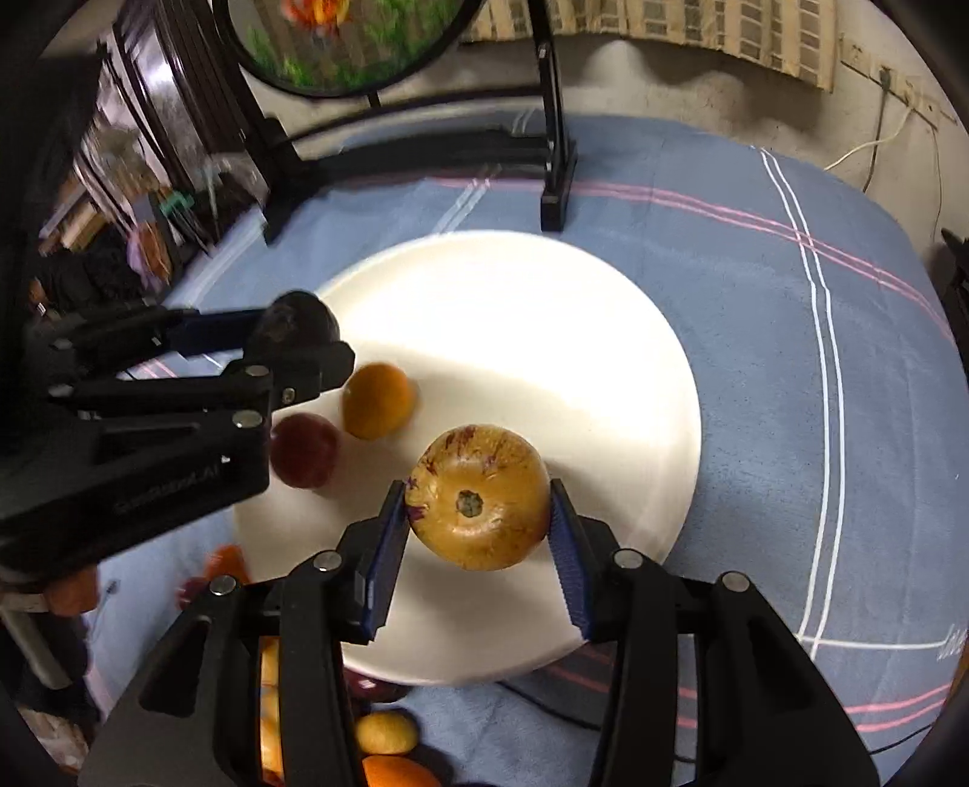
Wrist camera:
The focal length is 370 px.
> A helper must lay a rope straight from the camera to one object. Which requires the longest rope, the orange fruit at (378, 400) or the yellow-brown speckled fruit at (476, 498)?
the orange fruit
> Which of the dark fruit at (304, 447) or the yellow-brown speckled fruit at (476, 498) could be slid right, as the camera sees it, without getting any closer to the other?
the yellow-brown speckled fruit
> If this photo were printed on thin paper and held up to a light, would the yellow-brown speckled fruit at (476, 498) look to the left or right of the dark fruit at (304, 447) when seen from the back?
left
